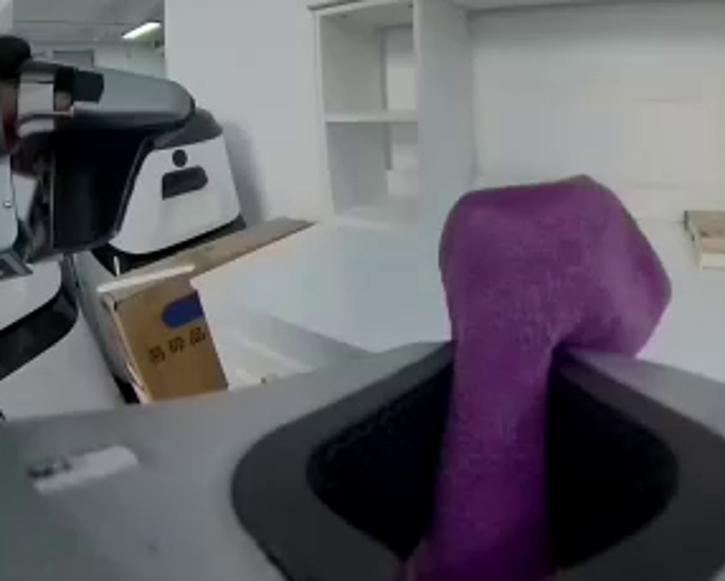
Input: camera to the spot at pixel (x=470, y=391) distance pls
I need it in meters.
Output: 0.099 meters.
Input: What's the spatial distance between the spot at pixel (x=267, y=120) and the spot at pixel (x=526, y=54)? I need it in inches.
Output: 37.8 inches.
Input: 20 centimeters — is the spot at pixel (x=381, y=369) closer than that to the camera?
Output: Yes.
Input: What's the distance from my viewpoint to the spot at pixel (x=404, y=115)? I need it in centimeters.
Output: 70.4 centimeters.
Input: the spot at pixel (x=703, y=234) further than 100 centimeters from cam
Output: No.
